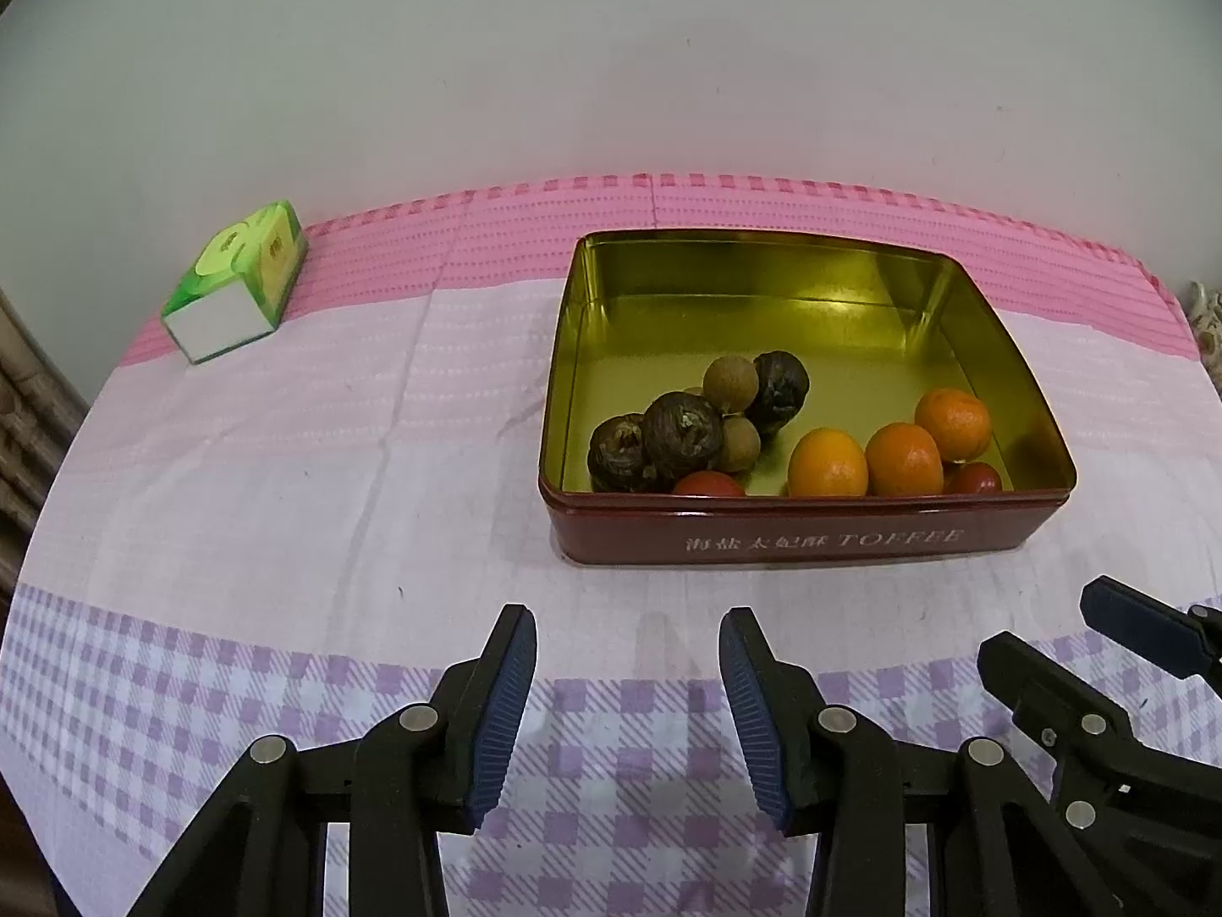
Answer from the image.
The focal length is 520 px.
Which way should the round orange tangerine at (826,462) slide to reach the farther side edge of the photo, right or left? left
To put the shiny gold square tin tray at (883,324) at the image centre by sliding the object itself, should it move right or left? left
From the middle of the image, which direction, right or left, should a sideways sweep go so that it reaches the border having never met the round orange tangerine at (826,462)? left
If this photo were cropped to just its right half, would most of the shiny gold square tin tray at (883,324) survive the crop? yes
